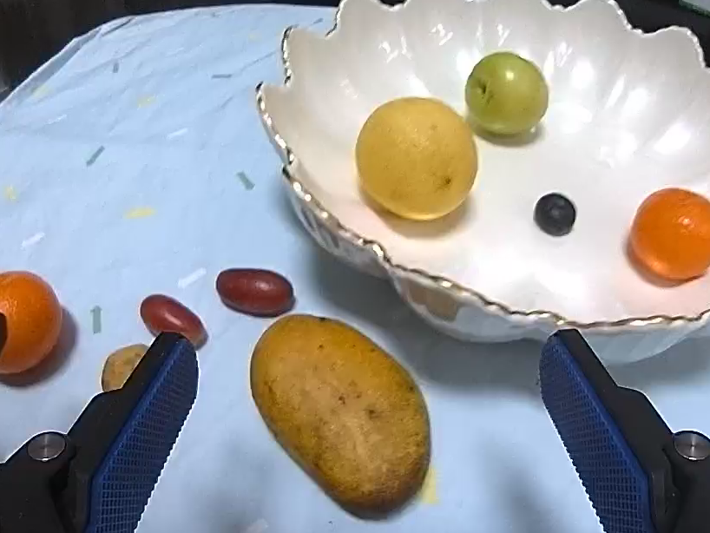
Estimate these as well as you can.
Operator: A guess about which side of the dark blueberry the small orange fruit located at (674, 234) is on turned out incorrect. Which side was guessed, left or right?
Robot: left
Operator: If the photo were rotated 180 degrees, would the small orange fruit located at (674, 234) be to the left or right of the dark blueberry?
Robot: left
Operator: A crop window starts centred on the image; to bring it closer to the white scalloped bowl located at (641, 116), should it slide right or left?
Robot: right
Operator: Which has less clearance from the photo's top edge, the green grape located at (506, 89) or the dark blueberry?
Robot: the green grape
